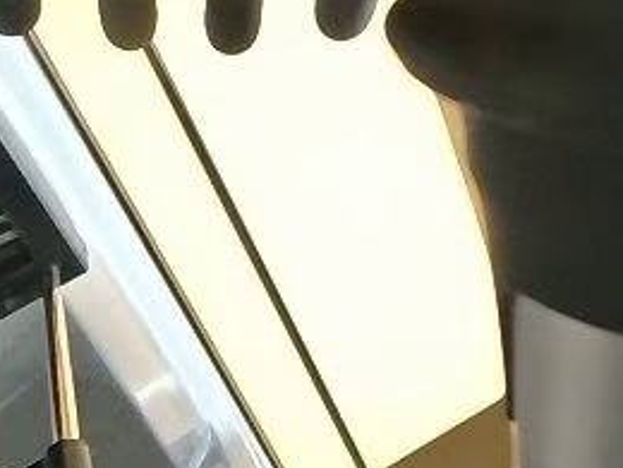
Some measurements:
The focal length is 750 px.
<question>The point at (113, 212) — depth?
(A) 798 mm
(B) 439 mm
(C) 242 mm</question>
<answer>B</answer>
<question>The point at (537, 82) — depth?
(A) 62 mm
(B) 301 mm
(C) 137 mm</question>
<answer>A</answer>
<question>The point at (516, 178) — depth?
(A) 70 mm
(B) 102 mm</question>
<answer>A</answer>
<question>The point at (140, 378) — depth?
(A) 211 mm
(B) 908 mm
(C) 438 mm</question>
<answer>C</answer>
